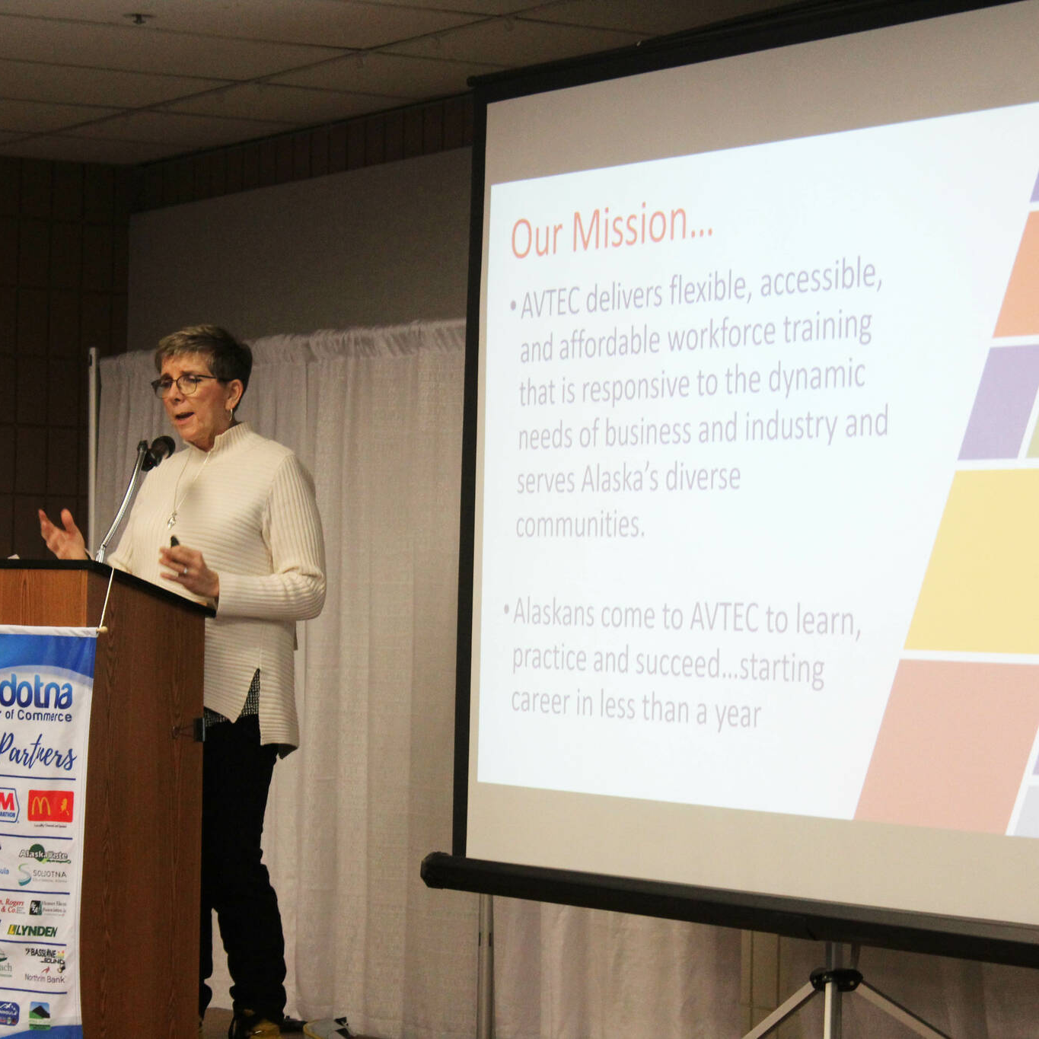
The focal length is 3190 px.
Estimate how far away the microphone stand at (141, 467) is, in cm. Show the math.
Endpoints: (171, 436), (95, 559)
Real size ≈ 29.7 cm
Apparent size = √((171 - 95)² + (559 - 436)²) = 145 px
Distance from the camera = focal length × real size / apparent size = 3190 × 29.7 / 145 = 653.4 cm
